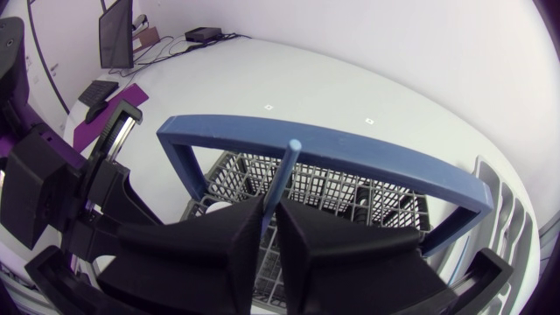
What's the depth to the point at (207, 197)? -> 0.170 m
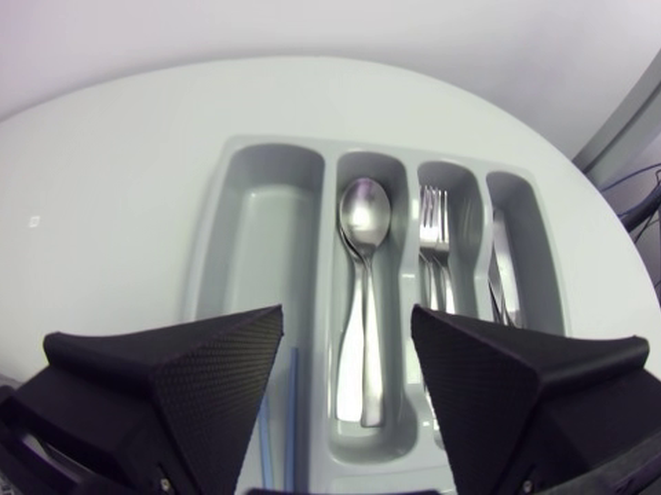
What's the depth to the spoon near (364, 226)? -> 0.256 m
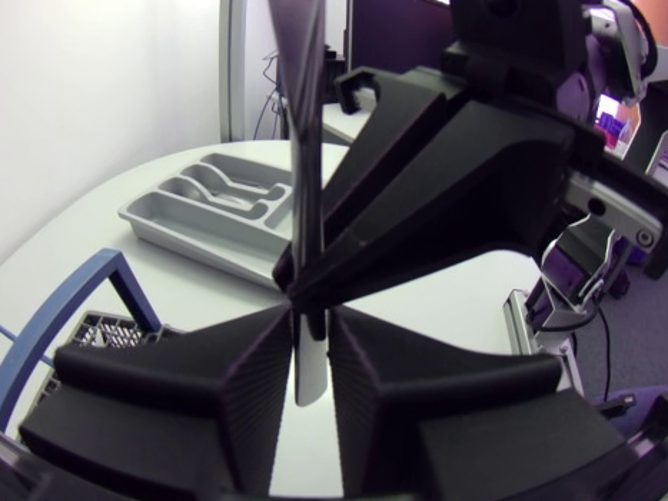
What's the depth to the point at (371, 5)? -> 0.912 m
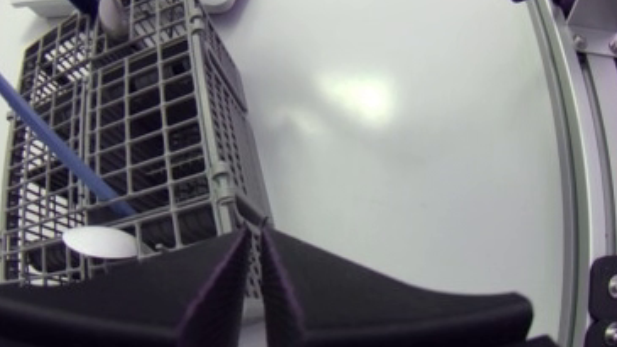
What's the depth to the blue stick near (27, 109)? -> 0.116 m
